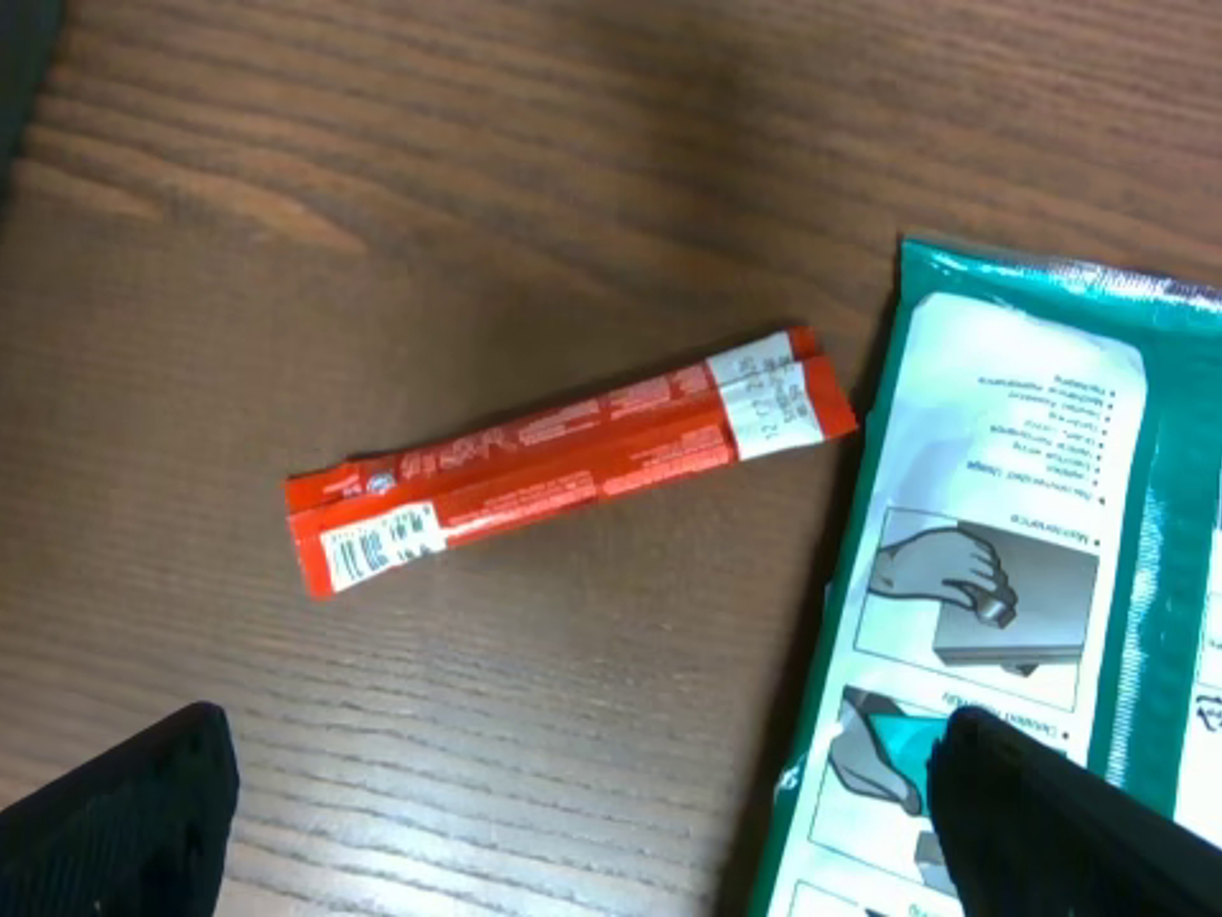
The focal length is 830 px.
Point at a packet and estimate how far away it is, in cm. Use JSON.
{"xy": [393, 508], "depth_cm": 22.9}
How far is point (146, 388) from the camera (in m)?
0.236
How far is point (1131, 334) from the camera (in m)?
0.220
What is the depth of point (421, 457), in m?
0.234
